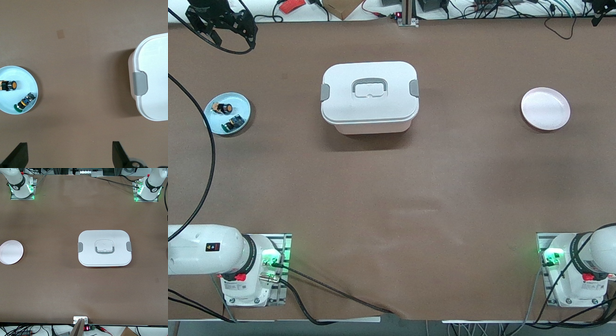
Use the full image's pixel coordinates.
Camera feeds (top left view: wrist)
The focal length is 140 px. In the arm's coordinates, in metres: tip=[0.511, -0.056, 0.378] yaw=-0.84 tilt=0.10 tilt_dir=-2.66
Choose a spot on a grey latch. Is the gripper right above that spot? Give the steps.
Grey latch: at (140, 83)
Spot straight below the gripper: (79, 87)
Error right in the picture ≈ 0.168 m
Error up in the picture ≈ 0.036 m
Picture right, in the arm's axes = (cos(yaw), sin(yaw)) = (cos(-0.84), sin(-0.84)) = (0.667, -0.745)
Picture up, in the arm's axes = (-sin(yaw), cos(yaw)) = (0.745, 0.667)
Move = error right × picture right + error up × picture up = 0.168 × (0.667, -0.745) + 0.036 × (0.745, 0.667) = (0.139, -0.101) m
Goal = tip + move = (0.511, -0.056) + (0.139, -0.101) = (0.650, -0.157) m
Distance to move = √(0.139² + (-0.101)²) = 0.172 m
Lined up (within 0.02 m)? 0.172 ≥ 0.02, so no
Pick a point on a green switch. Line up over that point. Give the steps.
Green switch: at (23, 103)
Spot straight below the gripper: (79, 87)
Error right in the picture ≈ -0.202 m
Error up in the picture ≈ -0.047 m
Picture right, in the arm's axes = (cos(yaw), sin(yaw)) = (cos(-0.84), sin(-0.84)) = (0.667, -0.745)
Picture up, in the arm's axes = (-sin(yaw), cos(yaw)) = (0.745, 0.667)
Move = error right × picture right + error up × picture up = -0.202 × (0.667, -0.745) + (-0.047) × (0.745, 0.667) = (-0.170, 0.119) m
Goal = tip + move = (0.511, -0.056) + (-0.170, 0.119) = (0.341, 0.063) m
Distance to move = √((-0.170)² + 0.119²) = 0.208 m
Lined up to begin with (within 0.02 m)? 0.208 ≥ 0.02, so no
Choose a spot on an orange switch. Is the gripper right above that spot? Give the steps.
Orange switch: at (6, 85)
Spot straight below the gripper: (79, 87)
Error right in the picture ≈ -0.265 m
Error up in the picture ≈ 0.019 m
Picture right, in the arm's axes = (cos(yaw), sin(yaw)) = (cos(-0.84), sin(-0.84)) = (0.667, -0.745)
Picture up, in the arm's axes = (-sin(yaw), cos(yaw)) = (0.745, 0.667)
Move = error right × picture right + error up × picture up = -0.265 × (0.667, -0.745) + 0.019 × (0.745, 0.667) = (-0.163, 0.210) m
Goal = tip + move = (0.511, -0.056) + (-0.163, 0.210) = (0.348, 0.154) m
Distance to move = √((-0.163)² + 0.210²) = 0.266 m
Lined up (within 0.02 m)? 0.266 ≥ 0.02, so no
